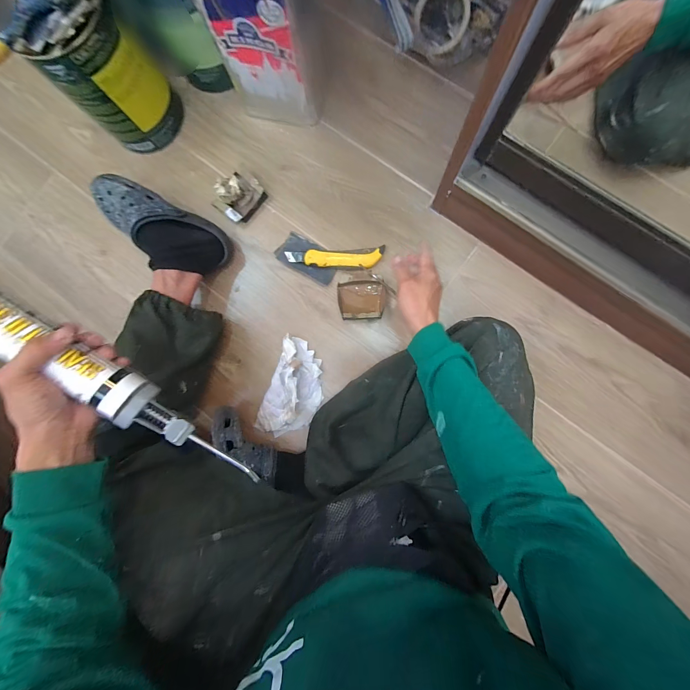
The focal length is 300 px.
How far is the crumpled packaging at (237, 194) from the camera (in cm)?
58.7
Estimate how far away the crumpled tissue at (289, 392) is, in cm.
55.2
